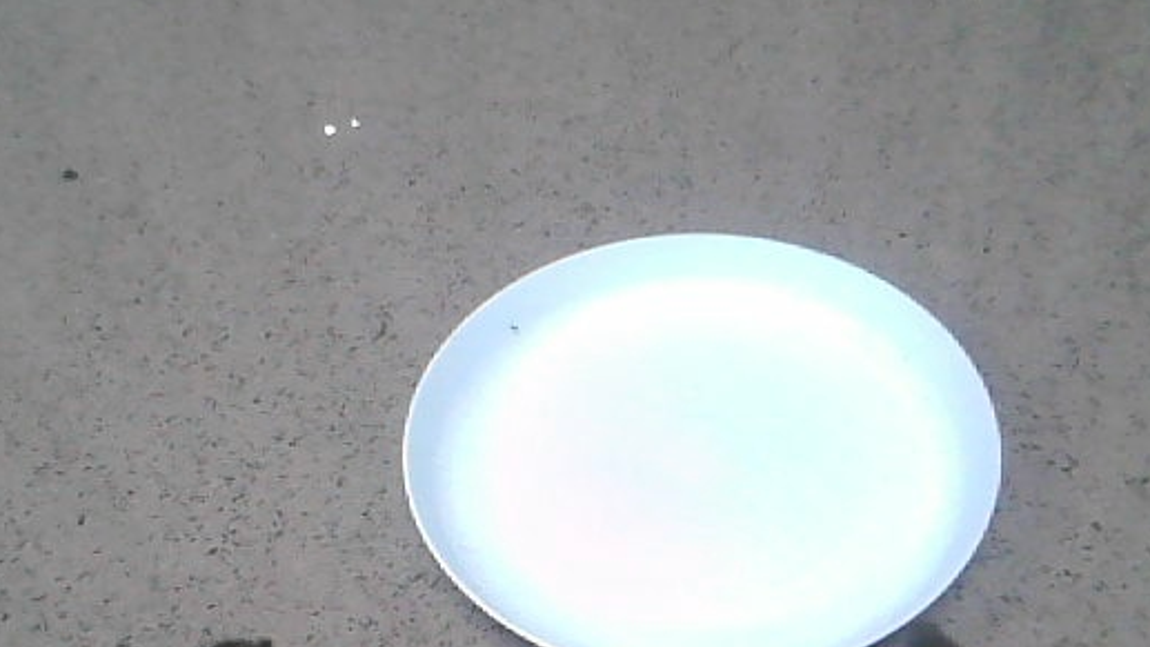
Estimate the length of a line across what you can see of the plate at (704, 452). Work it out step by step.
Actual size ≈ 18.2 cm
Edges: (403, 461), (1002, 461)
Apparent size = 1002 - 403 = 599 px
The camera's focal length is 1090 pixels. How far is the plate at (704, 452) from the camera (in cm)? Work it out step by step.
Depth = focal length × actual size / apparent size = 1090 × 18.2 / 599 = 33.1 cm
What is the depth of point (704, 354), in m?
0.390
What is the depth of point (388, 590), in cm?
33.3
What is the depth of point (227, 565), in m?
0.342
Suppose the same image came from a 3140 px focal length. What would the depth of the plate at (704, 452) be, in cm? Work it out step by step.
Depth = focal length × actual size / apparent size = 3140 × 18.2 / 599 = 95.4 cm
